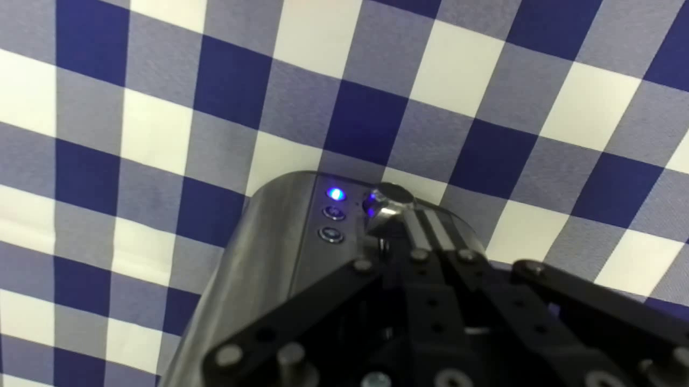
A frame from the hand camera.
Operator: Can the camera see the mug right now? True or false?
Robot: False
